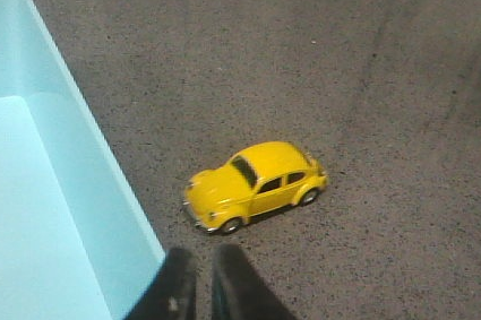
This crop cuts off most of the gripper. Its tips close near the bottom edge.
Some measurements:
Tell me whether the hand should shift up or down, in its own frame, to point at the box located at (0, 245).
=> down
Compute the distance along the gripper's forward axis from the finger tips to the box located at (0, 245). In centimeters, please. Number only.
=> 22.3
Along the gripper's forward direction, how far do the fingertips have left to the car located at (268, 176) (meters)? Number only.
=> 0.255
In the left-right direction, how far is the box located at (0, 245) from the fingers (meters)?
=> 0.127 to the left
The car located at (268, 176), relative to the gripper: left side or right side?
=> right
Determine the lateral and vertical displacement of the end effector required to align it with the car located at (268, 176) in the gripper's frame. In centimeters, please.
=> 4.9 to the right, then 7.7 down
